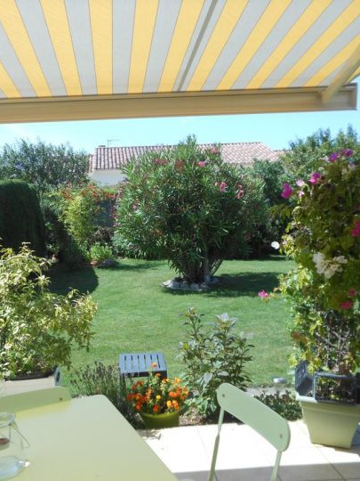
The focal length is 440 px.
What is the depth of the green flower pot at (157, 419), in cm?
405.5
